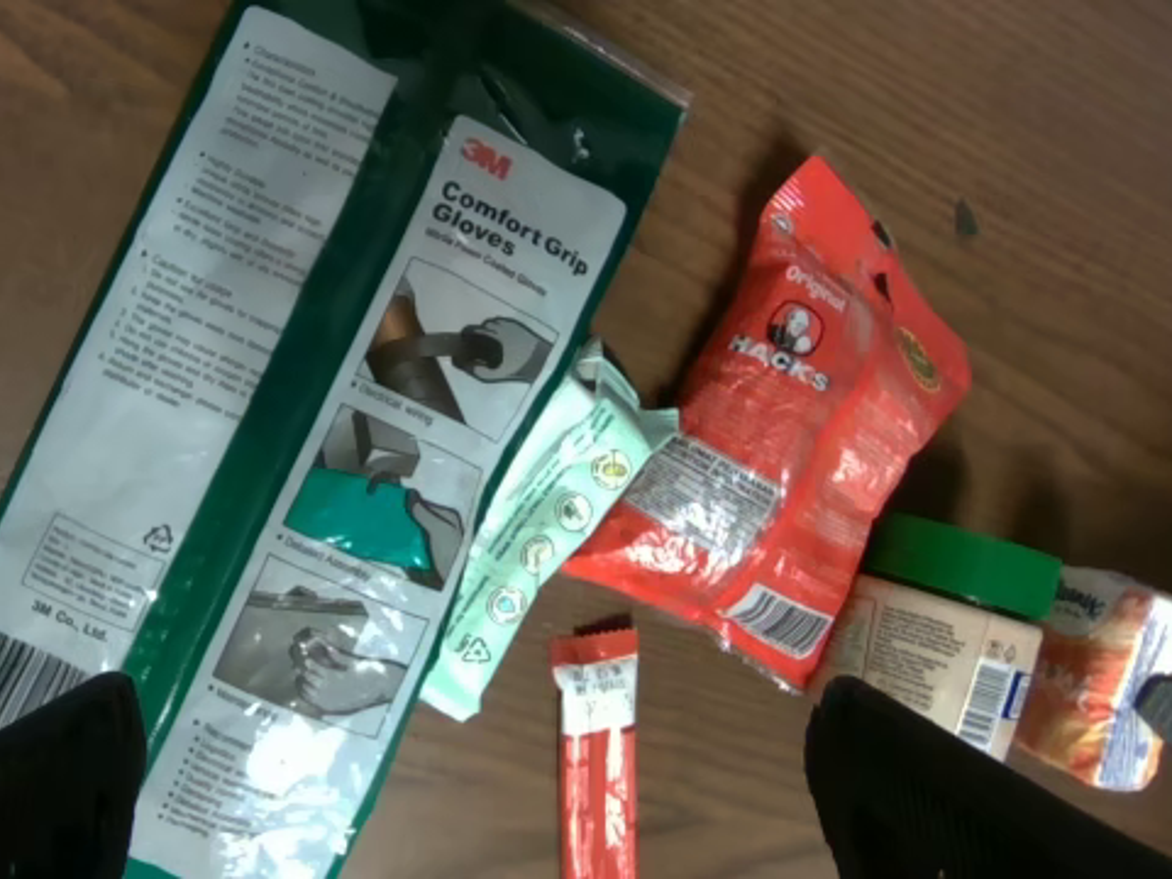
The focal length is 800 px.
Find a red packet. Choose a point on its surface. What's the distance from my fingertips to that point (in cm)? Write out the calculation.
Where the fingertips would meet: pixel (461, 721), depth ~ 9.5 cm
Red packet: pixel (592, 658), depth ~ 28.4 cm
Ahead = object depth - fingertip depth = 28.4 - 9.5 = 18.9 cm
Right of the fingertips ~ 4.5 cm
Down from the fingertips ~ 4.4 cm
Straight-line distance = sqrt(ahead**2 + right**2 + down**2) = sqrt(18.9**2 + 4.5**2 + 4.4**2) = 19.9 cm
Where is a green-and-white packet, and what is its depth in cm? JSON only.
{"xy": [592, 440], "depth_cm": 25.5}
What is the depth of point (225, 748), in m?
0.226
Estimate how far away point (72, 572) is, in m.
0.225
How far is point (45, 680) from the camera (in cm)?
22.4
